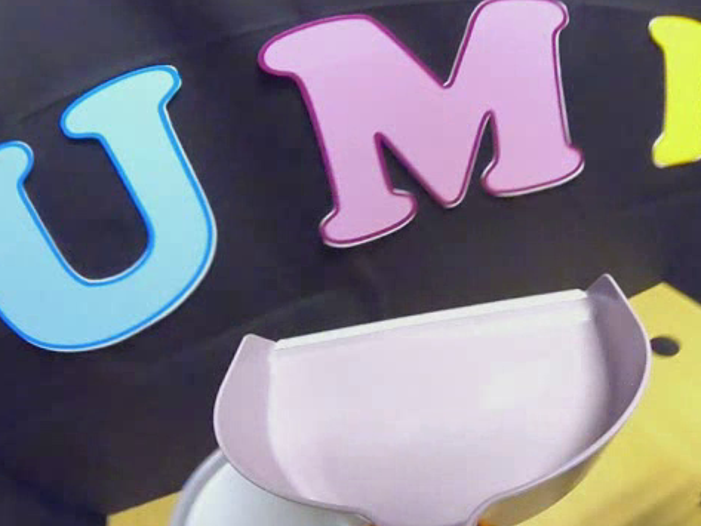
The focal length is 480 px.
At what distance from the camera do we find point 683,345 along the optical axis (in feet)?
1.87

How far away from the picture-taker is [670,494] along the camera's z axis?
35.5 centimetres

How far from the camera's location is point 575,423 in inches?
6.00

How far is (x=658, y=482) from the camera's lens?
37.5 cm

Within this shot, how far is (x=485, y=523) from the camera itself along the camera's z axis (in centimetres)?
11.2

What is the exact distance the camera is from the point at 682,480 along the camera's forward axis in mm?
364
